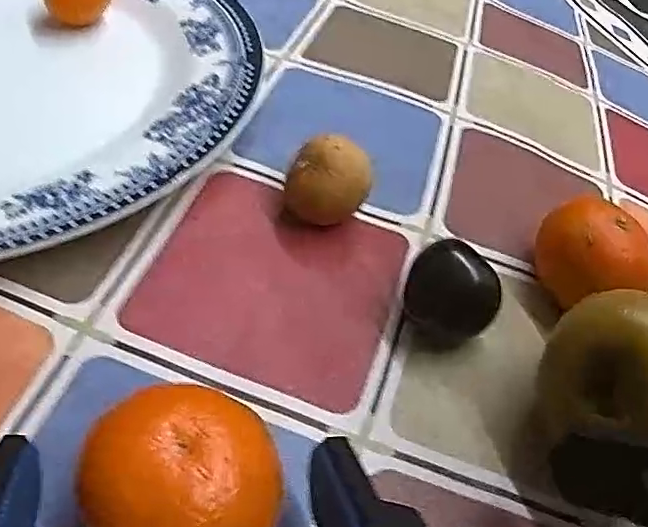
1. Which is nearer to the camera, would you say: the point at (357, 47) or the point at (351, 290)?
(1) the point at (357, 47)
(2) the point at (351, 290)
2
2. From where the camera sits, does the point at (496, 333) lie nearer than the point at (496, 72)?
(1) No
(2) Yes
2
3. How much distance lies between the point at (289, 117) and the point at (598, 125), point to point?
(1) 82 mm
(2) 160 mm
2
